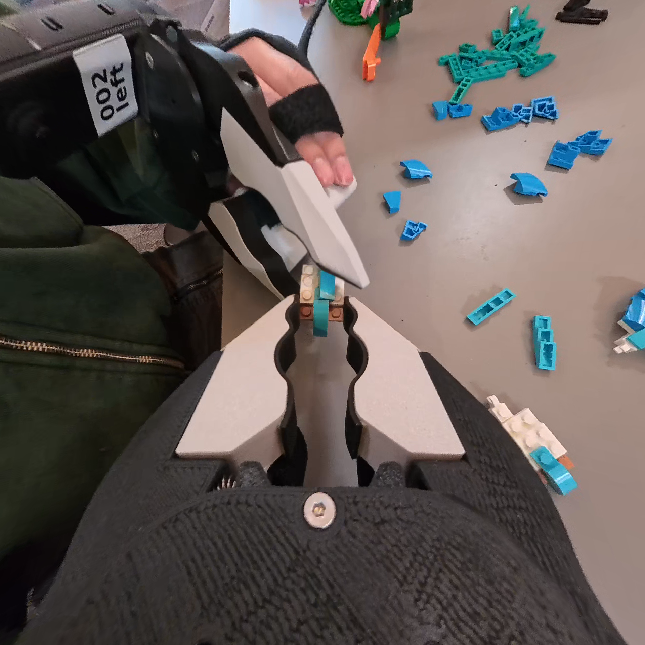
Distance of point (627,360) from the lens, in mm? I'd estimate 155 mm.
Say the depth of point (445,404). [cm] It's roughly 7.5 cm from the lens.
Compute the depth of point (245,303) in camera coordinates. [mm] 210 mm from the camera.
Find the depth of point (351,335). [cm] Its depth is about 10.5 cm.
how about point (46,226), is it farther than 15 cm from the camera Yes
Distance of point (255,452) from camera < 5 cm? No
